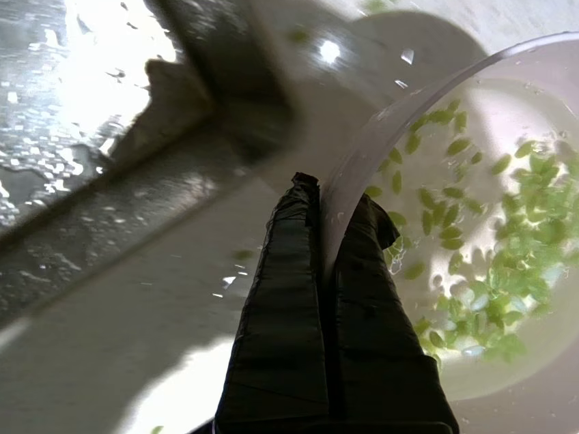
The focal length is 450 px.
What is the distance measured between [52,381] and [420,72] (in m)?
0.24

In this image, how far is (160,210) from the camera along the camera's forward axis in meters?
0.21

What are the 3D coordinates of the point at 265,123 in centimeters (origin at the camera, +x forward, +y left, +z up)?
(21.6, 1.2, 4.5)

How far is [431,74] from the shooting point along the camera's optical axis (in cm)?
23.3

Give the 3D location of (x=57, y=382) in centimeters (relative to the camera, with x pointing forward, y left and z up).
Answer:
(21.4, 11.5, -8.2)

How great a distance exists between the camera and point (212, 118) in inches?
8.51

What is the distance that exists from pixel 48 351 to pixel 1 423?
46 mm

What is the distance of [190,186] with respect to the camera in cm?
21.0

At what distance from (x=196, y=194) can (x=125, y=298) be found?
0.204 ft

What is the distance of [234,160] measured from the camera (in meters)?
0.22

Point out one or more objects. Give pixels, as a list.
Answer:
- grains [519,253]

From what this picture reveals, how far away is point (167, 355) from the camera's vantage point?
0.23m

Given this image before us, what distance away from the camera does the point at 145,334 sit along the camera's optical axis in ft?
0.73

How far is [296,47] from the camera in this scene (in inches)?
8.20
